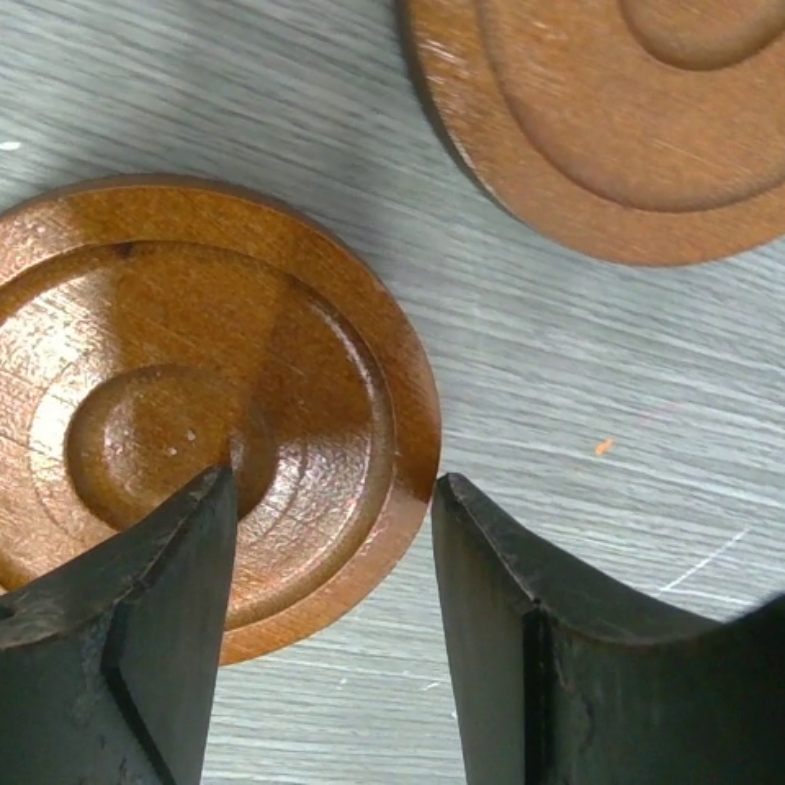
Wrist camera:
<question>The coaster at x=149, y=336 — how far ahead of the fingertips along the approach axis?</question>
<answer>0.01 meters</answer>
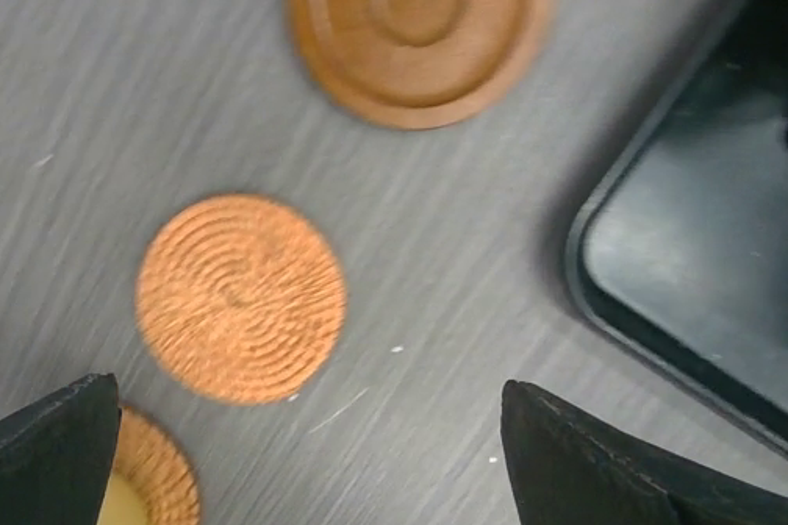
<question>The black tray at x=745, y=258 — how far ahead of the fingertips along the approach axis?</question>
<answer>0.13 meters</answer>
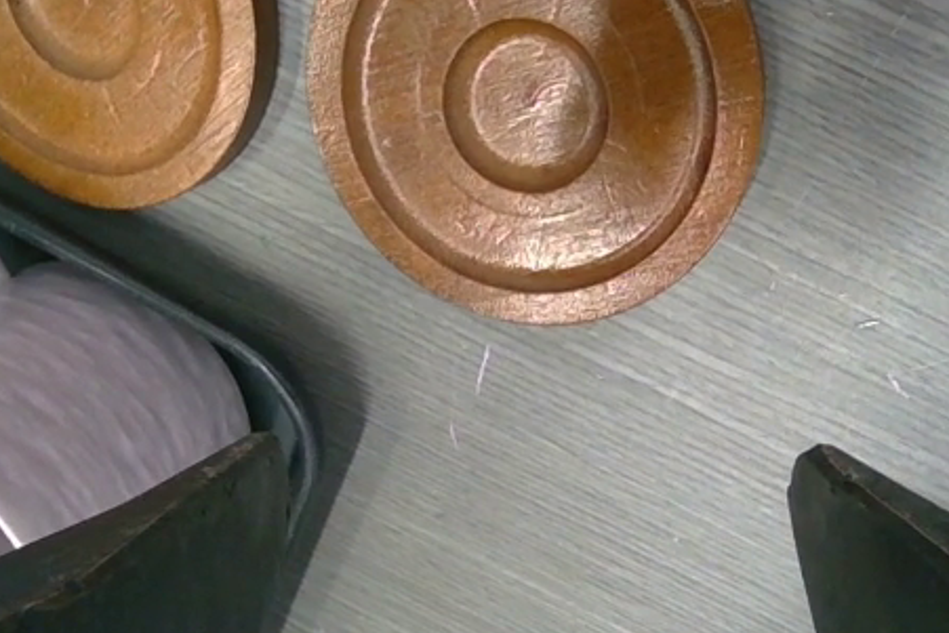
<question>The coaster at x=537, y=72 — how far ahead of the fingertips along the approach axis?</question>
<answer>0.10 meters</answer>
